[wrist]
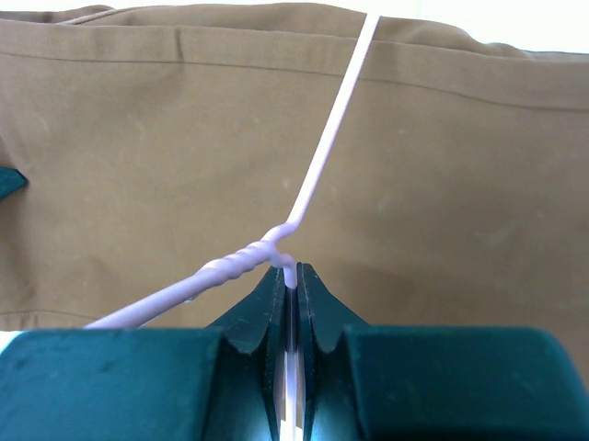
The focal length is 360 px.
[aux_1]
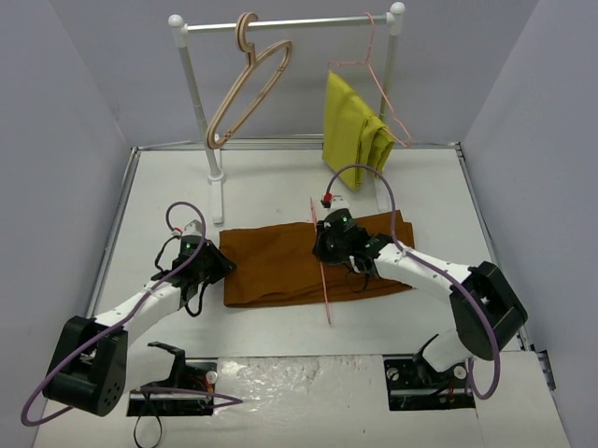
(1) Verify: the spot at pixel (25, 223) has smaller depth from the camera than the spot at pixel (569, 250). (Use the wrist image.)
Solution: No.
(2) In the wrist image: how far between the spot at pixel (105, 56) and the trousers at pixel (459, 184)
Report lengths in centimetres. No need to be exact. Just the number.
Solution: 26
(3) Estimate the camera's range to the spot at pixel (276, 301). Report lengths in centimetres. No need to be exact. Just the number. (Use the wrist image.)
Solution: 10
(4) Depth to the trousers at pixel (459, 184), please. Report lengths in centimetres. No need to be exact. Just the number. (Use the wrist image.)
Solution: 20
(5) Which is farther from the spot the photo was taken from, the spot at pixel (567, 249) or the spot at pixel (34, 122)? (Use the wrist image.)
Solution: spot at pixel (34, 122)
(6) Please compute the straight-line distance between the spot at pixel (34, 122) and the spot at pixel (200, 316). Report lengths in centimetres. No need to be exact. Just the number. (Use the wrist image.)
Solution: 21
